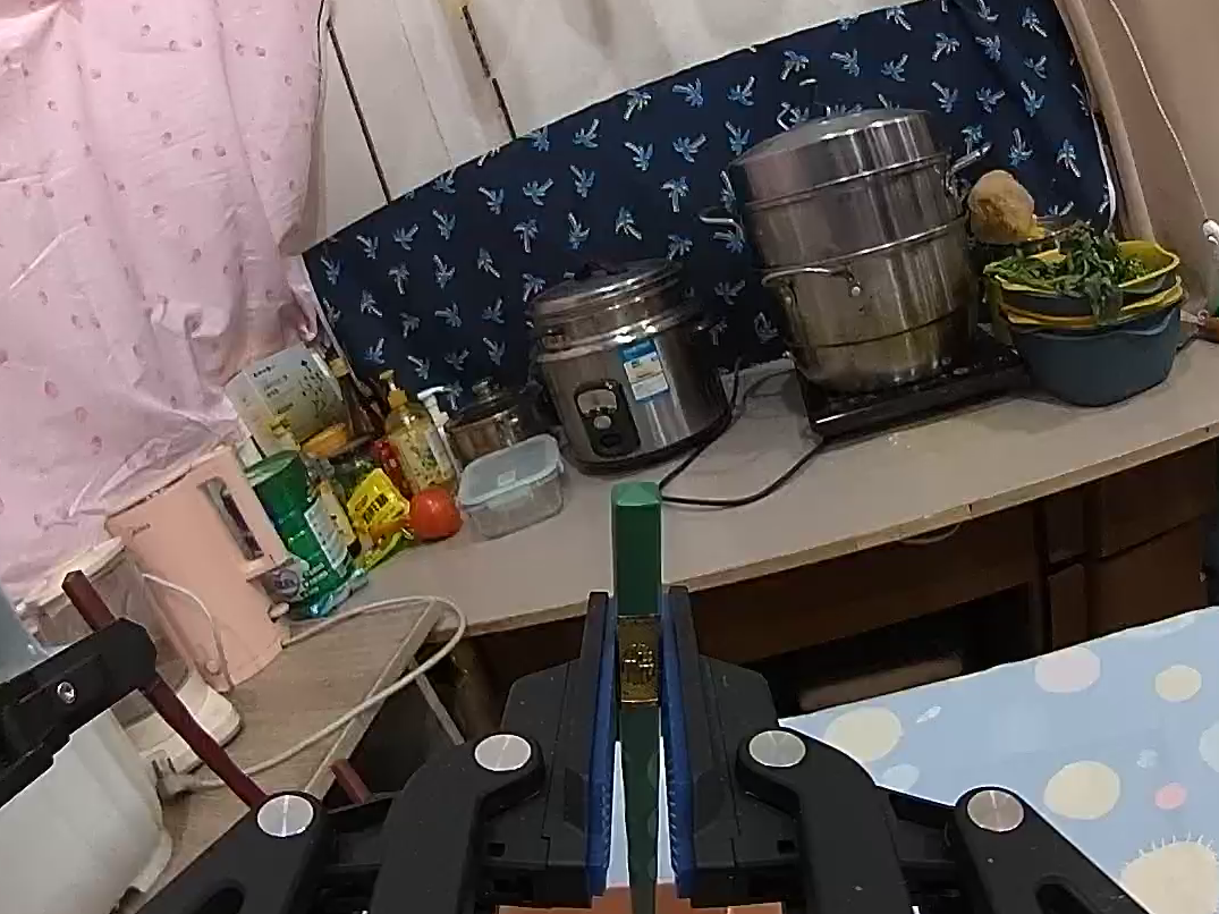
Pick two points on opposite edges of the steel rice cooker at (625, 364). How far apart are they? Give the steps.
Real size ≈ 22.9 cm
Opposite edges: (550, 393), (706, 333)
Size in pixels = √((706 − 550)² + (393 − 333)²) = 167 px
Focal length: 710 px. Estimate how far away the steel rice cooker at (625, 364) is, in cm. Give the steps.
Depth = focal length × real size ÷ size in pixels = 710 × 22.9 ÷ 167 = 97.4 cm
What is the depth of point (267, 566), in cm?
71.6
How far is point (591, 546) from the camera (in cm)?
79.9
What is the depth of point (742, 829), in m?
0.068
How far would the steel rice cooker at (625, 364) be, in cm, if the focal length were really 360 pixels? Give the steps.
Depth = focal length × real size ÷ size in pixels = 360 × 22.9 ÷ 167 = 49.4 cm
